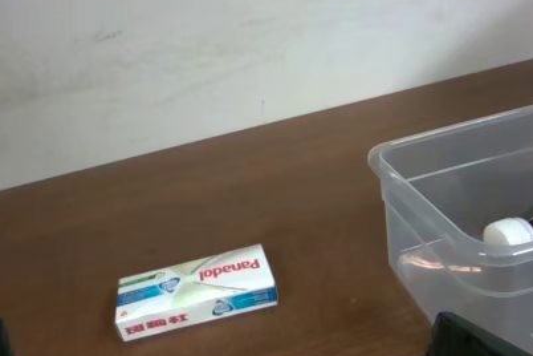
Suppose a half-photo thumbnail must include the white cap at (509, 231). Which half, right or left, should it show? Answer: right
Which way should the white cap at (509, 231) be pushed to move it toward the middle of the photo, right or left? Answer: left
